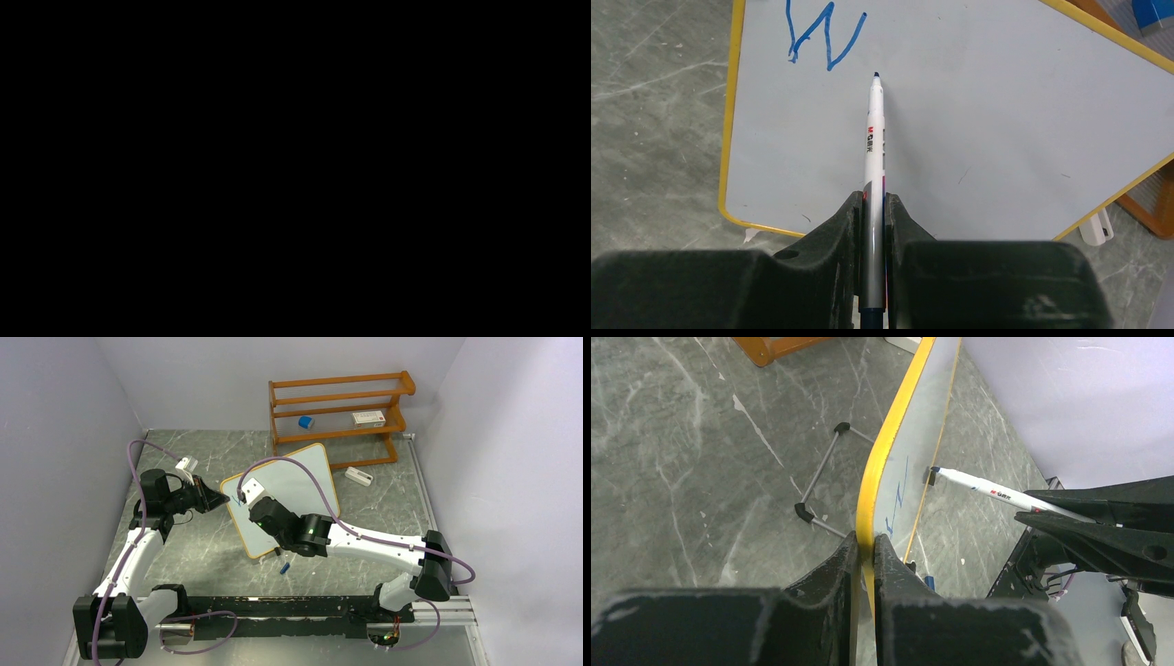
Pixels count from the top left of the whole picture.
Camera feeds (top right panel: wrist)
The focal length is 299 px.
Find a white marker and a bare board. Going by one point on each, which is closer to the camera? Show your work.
White marker: pixel (874, 143), depth ≈ 14.7 cm
Bare board: pixel (1004, 124), depth ≈ 22.3 cm
Depths: 14.7 < 22.3
Closer: white marker
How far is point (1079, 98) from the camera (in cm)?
20.9
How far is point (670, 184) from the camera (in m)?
0.295
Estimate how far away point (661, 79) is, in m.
0.304
